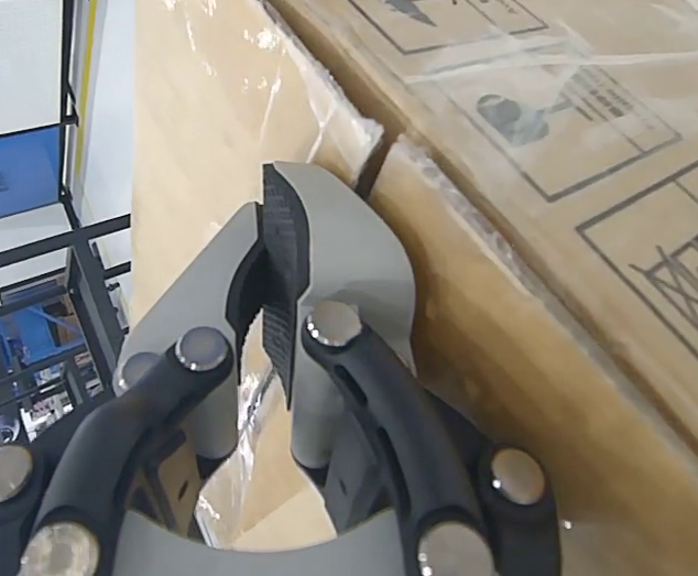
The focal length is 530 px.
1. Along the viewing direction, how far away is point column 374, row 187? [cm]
10.3 centimeters
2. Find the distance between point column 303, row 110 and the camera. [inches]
4.3 inches
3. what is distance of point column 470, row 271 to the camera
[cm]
9.5 centimeters
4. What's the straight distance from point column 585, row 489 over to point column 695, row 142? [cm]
7.7 centimeters
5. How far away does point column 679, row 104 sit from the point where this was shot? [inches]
4.9 inches
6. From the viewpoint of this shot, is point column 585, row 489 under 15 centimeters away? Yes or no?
yes
